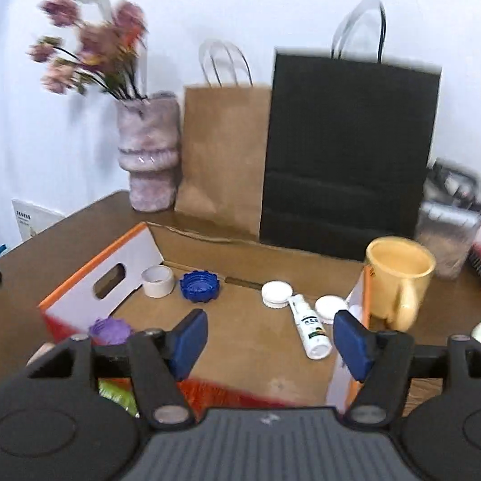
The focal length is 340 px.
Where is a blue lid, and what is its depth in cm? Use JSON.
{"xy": [200, 286], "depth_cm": 44.0}
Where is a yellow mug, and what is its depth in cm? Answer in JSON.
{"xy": [399, 277], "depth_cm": 38.8}
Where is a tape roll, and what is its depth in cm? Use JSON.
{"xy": [157, 280], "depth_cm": 45.4}
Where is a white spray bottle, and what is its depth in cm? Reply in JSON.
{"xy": [309, 329], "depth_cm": 36.6}
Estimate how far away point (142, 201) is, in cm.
67.9
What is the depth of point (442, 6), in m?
0.407
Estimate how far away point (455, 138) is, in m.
0.504
